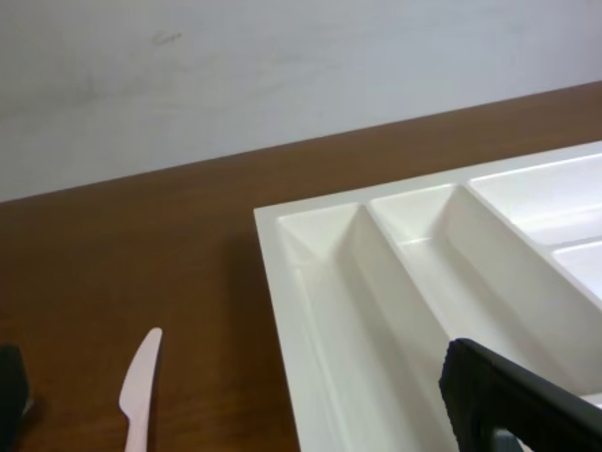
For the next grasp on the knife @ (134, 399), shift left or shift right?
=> left
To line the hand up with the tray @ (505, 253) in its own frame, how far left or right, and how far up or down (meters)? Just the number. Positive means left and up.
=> [-0.192, -0.094]
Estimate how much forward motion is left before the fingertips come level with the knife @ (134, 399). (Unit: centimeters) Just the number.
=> 14.0
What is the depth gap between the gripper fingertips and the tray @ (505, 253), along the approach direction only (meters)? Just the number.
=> 0.196
